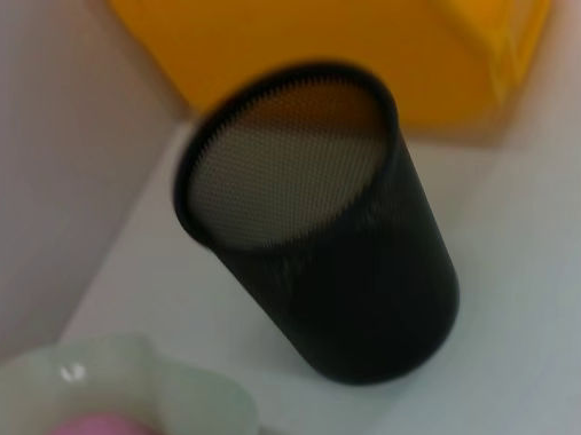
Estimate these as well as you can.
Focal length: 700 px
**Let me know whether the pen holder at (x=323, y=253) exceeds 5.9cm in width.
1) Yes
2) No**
1

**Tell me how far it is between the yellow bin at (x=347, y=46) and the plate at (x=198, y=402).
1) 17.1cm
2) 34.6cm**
1

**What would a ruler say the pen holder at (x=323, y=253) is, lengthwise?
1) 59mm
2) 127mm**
2

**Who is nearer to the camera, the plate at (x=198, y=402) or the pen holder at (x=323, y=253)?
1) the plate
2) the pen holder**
2

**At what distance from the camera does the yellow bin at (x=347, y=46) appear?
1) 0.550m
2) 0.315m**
2

